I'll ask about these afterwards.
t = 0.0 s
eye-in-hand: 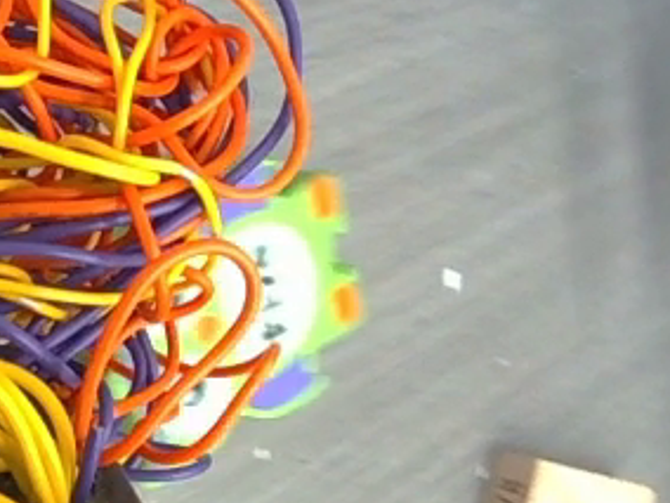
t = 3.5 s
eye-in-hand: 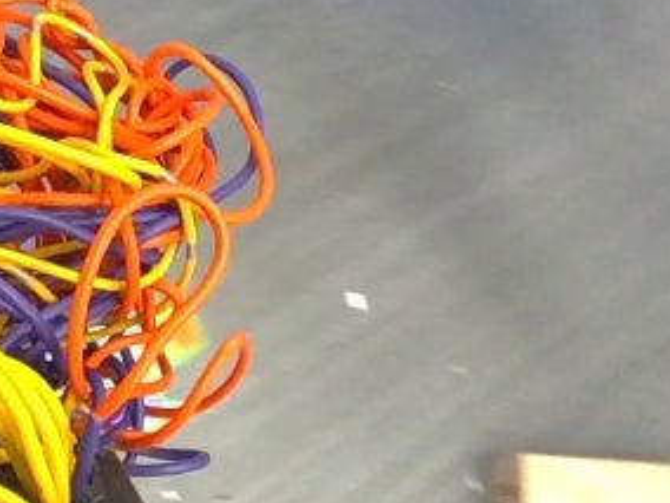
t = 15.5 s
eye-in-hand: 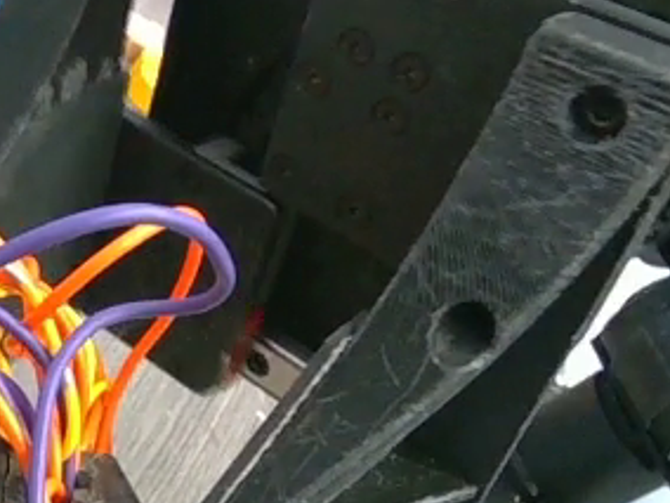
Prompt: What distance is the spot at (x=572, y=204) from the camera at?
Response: 14.6 centimeters

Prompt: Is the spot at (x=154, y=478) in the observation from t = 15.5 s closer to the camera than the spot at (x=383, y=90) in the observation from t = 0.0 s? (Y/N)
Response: N

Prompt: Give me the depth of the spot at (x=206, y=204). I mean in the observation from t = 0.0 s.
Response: 13.3 centimeters

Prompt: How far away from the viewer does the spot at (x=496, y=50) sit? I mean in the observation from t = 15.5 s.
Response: 16.2 centimeters

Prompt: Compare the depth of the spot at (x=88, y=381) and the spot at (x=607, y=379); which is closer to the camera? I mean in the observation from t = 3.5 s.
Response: The spot at (x=88, y=381)

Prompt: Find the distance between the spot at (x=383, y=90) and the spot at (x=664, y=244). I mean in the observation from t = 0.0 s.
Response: 16.0 centimeters

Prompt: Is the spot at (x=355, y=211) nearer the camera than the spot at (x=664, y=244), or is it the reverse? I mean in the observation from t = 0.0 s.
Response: The spot at (x=355, y=211)

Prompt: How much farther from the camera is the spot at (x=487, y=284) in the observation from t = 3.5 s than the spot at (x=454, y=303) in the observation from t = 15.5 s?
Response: 17.6 centimeters

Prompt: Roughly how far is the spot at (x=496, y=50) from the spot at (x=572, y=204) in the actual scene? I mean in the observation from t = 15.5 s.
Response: 2.9 centimeters

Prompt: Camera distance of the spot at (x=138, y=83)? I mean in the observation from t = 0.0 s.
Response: 13.4 centimeters

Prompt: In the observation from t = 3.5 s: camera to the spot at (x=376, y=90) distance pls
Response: 32.4 centimeters

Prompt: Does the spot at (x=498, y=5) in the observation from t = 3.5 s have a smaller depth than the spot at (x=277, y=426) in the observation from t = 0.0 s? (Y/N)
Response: N

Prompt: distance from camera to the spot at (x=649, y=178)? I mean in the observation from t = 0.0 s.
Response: 37.5 centimeters

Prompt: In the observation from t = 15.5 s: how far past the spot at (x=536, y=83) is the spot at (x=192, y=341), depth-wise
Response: 6.1 centimeters

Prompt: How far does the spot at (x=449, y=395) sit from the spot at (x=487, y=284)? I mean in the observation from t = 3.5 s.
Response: 3.9 centimeters

